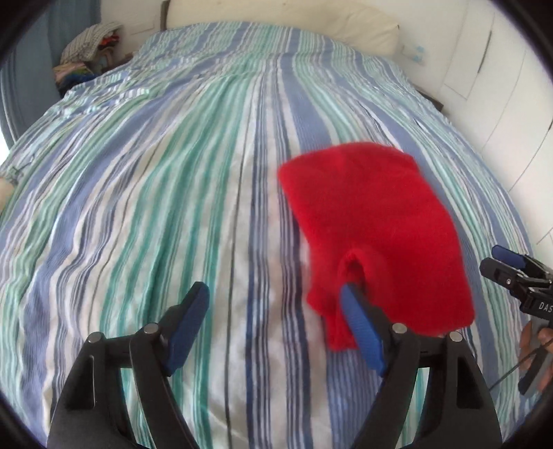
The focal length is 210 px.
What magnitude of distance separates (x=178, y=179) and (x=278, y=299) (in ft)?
0.555

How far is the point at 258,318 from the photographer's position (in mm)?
154

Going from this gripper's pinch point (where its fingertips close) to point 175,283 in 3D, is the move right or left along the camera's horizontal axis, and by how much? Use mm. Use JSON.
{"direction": "left", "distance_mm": 80}

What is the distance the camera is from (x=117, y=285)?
0.143 m

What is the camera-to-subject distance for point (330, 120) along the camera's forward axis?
1.132 ft

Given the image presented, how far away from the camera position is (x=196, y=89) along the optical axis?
39.9cm

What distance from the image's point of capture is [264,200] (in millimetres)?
220

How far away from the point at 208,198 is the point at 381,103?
601 millimetres

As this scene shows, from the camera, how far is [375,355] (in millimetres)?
66

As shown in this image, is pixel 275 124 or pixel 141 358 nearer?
pixel 141 358

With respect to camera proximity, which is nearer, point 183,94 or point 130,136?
point 130,136

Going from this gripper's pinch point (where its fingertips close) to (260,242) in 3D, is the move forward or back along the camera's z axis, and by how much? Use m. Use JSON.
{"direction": "forward", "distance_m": 0.063}

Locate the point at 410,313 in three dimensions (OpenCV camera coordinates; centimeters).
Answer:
(10.9, 6.8, 13.5)

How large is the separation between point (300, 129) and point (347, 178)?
0.145 metres

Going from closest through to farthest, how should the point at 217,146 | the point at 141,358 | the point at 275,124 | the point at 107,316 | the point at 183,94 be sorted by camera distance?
the point at 141,358 < the point at 107,316 < the point at 217,146 < the point at 275,124 < the point at 183,94

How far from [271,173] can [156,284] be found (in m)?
0.170

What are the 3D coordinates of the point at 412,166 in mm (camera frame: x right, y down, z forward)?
(195, -88, 245)

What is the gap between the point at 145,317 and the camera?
13.4 cm

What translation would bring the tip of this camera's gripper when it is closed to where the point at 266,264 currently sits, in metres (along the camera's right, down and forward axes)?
(-0.006, -0.004, 0.051)

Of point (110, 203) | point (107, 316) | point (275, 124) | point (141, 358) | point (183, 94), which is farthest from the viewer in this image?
point (183, 94)

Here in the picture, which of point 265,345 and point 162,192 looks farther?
point 162,192

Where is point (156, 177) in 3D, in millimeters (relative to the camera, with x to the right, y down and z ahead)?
(-138, -61, 219)

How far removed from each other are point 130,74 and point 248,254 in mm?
973

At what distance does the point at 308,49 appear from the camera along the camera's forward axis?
848 millimetres

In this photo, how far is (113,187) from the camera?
0.671ft

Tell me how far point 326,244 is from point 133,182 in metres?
0.225

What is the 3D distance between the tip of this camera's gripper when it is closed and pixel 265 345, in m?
0.054
